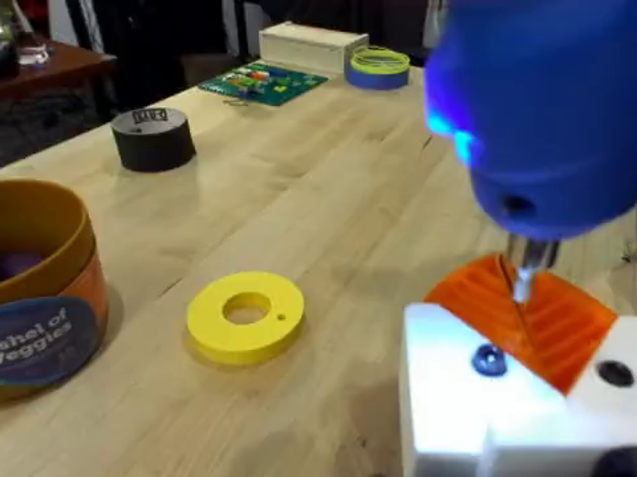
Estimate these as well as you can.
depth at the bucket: 28.0 cm
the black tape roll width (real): 8.3 cm
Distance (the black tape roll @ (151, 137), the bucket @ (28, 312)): 32.2 cm
